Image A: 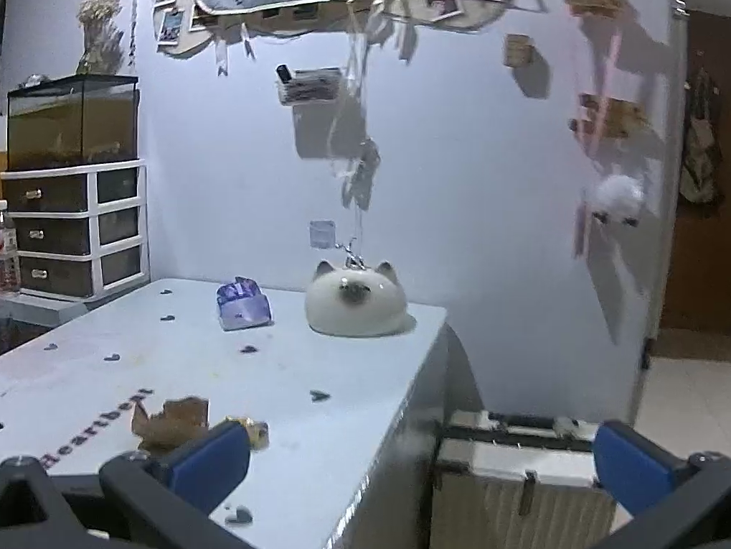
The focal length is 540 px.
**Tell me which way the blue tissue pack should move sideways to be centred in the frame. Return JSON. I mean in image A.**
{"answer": "right"}

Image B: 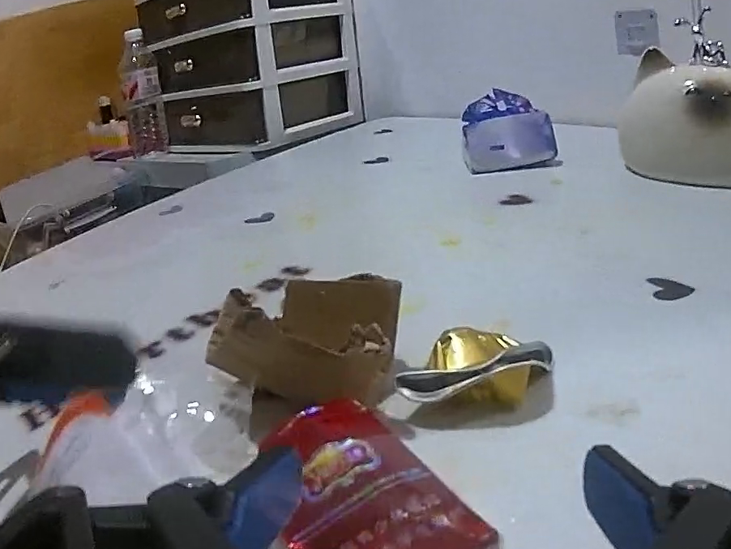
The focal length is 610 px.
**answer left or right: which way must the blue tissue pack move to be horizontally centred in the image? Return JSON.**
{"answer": "left"}

